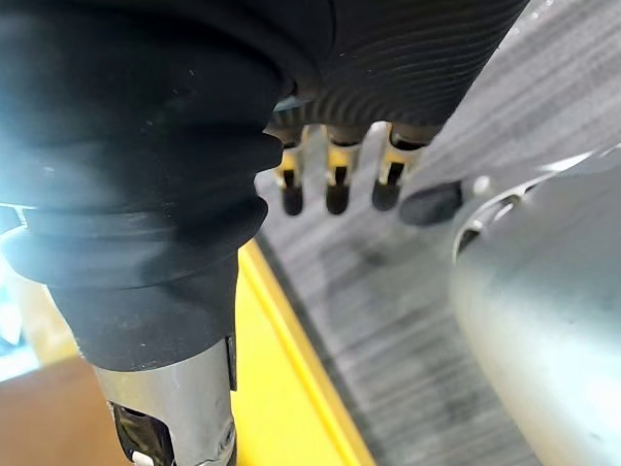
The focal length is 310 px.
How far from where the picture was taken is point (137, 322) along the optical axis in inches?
2.65

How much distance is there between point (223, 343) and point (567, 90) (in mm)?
687

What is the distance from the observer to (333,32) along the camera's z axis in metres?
0.064

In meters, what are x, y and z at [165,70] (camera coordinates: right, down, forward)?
(-0.022, -0.025, 0.048)

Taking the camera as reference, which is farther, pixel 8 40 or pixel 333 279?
pixel 333 279

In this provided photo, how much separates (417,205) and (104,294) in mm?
570

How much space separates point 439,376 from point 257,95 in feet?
2.107

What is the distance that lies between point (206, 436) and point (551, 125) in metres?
0.666

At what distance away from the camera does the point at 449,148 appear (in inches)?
22.27

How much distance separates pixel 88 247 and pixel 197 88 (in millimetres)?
36

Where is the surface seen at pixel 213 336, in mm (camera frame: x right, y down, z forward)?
(-26, 28, 80)

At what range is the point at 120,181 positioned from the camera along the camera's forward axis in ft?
0.170

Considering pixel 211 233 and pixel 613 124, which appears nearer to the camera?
pixel 211 233

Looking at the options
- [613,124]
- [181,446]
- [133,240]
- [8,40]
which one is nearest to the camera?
[8,40]

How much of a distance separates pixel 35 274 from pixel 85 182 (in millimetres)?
23

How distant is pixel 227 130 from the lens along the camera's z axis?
0.204 feet

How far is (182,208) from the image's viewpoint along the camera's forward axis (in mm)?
61

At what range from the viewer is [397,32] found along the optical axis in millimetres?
69

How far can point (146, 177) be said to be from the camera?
2.11 inches

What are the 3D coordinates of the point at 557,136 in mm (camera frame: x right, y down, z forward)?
(406, -158, 538)

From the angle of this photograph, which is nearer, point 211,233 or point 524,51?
point 211,233

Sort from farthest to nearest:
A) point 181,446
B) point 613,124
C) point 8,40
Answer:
point 613,124, point 181,446, point 8,40

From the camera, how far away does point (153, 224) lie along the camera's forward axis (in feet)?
0.193
